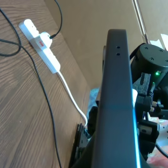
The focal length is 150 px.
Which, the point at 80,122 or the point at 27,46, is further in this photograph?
the point at 80,122

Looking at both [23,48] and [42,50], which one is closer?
[23,48]

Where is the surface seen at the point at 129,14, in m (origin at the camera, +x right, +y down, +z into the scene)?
(0.244, -0.373, 0.787)

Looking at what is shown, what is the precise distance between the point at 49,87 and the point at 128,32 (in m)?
0.551

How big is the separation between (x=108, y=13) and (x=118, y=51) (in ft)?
2.611

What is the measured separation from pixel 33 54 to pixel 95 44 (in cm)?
44.4

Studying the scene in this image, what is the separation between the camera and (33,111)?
0.441m

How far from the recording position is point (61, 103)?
59.8 centimetres

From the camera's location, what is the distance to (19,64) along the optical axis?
0.458 m

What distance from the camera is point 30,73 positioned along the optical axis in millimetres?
490

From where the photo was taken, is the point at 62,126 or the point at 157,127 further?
the point at 62,126

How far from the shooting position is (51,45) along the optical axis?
27.87 inches

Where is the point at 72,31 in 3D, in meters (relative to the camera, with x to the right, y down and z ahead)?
(-0.064, -0.299, 0.879)

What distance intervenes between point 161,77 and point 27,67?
0.396 meters

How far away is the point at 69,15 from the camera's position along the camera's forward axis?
842 mm

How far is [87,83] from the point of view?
1011 mm

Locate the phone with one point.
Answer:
(116, 88)

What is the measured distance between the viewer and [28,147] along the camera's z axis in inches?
14.89
